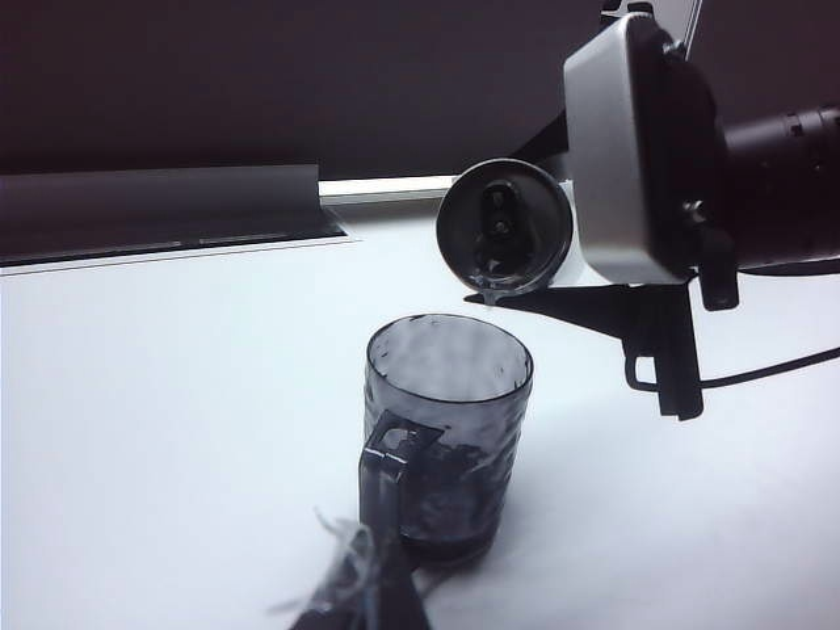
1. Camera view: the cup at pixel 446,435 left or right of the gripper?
right
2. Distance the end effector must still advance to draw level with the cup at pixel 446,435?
125 millimeters
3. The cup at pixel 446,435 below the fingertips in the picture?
no
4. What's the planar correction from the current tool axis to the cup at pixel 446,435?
14 millimeters right, 81 millimeters down
